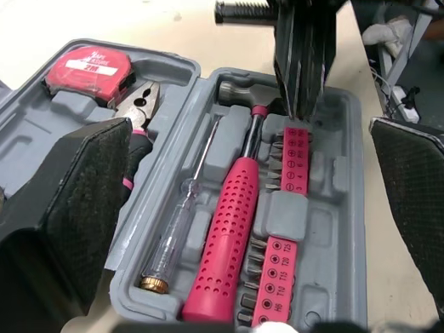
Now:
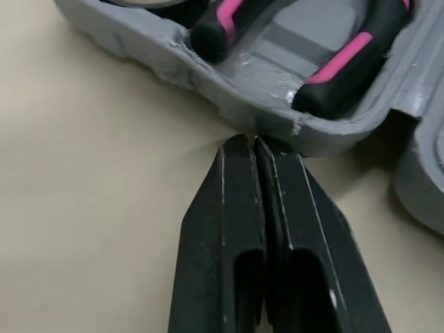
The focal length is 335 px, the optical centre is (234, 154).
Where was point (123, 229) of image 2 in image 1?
out of view
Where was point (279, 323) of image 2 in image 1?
out of view
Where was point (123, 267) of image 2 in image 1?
out of view
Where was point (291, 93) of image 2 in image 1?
hidden
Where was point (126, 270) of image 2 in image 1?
out of view
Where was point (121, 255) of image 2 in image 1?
out of view
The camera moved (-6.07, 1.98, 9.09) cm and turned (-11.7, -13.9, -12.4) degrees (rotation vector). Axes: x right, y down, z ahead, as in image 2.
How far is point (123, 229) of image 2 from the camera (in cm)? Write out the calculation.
In image 1: out of view, so can't triangulate
Estimated depth ~ 10.0 cm
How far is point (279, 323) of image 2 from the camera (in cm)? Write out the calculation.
In image 1: out of view, so can't triangulate
Estimated depth ~ 6.5 cm
